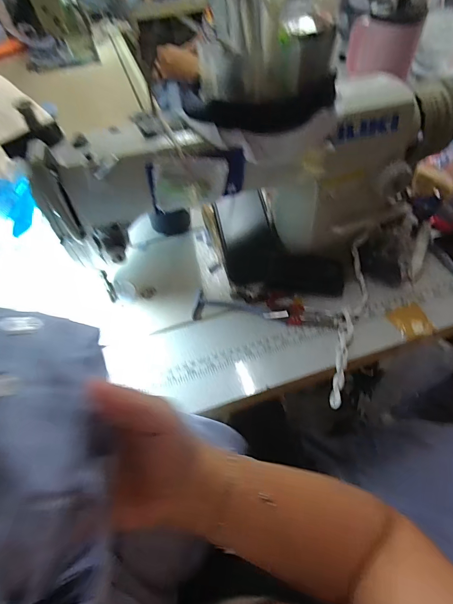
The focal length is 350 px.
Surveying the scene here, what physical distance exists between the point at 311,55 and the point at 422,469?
0.565 metres

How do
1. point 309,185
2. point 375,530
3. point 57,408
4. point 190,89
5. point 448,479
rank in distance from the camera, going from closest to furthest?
point 57,408, point 375,530, point 190,89, point 309,185, point 448,479

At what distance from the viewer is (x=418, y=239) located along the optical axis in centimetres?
54.8

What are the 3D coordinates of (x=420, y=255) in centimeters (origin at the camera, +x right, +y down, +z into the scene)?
(28.6, -6.8, 52.4)

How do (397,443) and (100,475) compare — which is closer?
(100,475)

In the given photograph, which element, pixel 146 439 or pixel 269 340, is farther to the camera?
pixel 269 340

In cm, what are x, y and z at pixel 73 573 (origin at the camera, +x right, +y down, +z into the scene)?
(-6.9, 12.3, 15.4)

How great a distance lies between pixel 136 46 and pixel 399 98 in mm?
1341

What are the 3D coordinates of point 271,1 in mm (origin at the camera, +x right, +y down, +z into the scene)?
(37, -250, 303)

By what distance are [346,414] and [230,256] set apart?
2.359ft

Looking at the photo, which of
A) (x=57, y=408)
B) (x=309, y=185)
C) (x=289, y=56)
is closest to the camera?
(x=57, y=408)

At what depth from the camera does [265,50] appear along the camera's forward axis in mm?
327

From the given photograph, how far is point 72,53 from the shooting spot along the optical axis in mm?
1087

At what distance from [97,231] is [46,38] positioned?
1.070m

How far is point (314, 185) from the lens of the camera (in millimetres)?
421

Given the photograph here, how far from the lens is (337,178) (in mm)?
425

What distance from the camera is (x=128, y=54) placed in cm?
108.7

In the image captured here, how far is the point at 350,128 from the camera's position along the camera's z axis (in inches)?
15.37

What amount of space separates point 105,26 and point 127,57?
341 mm

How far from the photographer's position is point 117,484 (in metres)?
0.175

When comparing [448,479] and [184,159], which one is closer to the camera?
[184,159]

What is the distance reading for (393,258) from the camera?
489mm

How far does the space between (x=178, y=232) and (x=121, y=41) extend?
980mm
